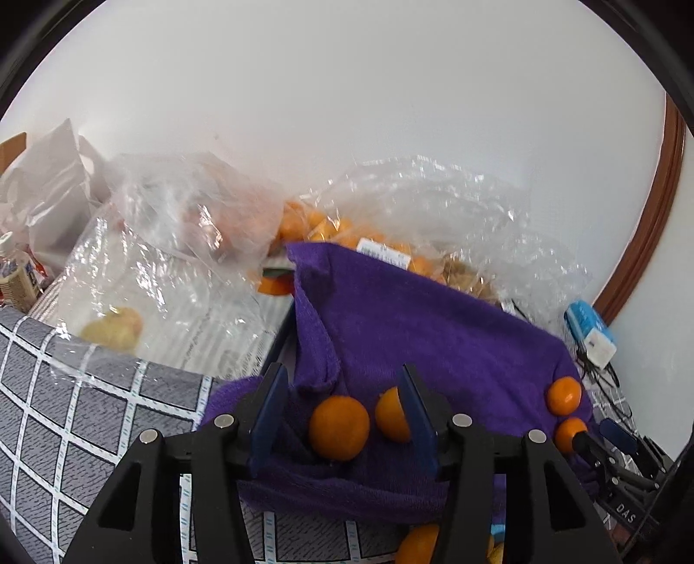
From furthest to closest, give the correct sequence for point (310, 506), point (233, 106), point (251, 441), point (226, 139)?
point (226, 139)
point (233, 106)
point (310, 506)
point (251, 441)

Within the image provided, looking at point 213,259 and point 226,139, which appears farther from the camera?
point 226,139

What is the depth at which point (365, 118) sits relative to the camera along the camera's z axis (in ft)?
0.925

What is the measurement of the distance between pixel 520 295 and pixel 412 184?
0.650 ft

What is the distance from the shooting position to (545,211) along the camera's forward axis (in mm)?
342

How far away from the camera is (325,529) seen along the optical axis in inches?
3.91

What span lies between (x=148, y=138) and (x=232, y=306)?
33.2cm

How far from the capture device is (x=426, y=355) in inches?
8.56

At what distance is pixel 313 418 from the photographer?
0.412ft

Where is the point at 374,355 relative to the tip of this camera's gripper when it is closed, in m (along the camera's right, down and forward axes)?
(0.024, 0.008, 0.070)

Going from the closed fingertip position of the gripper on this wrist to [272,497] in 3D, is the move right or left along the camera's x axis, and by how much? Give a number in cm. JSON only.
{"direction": "left", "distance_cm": 2.9}

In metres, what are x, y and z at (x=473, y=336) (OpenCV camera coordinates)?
(0.138, 0.039, 0.257)

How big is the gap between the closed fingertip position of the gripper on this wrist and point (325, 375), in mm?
28

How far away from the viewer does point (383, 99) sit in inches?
10.48

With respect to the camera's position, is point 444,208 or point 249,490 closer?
point 249,490

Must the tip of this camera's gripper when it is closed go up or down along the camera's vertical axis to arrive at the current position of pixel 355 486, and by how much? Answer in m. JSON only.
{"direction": "down", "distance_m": 0.044}

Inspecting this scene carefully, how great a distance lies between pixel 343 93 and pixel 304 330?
11.62 inches

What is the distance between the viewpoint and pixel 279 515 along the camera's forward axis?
0.326 ft

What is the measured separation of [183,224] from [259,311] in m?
0.095

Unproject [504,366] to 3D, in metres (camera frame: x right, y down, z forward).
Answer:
(0.168, 0.070, 0.236)

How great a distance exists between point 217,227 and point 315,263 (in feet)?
0.282

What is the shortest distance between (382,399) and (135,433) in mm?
144

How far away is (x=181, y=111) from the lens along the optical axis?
0.834 feet

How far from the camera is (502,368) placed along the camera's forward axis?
23.2 cm

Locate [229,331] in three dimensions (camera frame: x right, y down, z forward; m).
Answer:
(-0.082, 0.023, 0.181)

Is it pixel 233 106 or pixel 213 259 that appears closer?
pixel 213 259

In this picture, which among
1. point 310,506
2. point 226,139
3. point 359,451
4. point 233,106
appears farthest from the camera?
point 226,139
